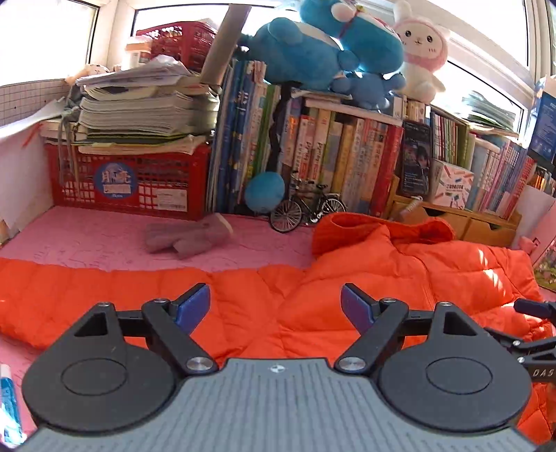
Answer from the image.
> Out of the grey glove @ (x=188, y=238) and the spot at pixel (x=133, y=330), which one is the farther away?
grey glove @ (x=188, y=238)
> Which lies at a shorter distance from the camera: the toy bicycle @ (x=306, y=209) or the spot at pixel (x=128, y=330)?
spot at pixel (x=128, y=330)
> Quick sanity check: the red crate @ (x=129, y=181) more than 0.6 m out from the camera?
No
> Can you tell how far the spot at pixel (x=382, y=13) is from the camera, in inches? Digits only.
17.3
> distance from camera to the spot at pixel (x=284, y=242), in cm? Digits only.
42.7
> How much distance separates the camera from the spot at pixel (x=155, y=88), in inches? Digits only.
12.8
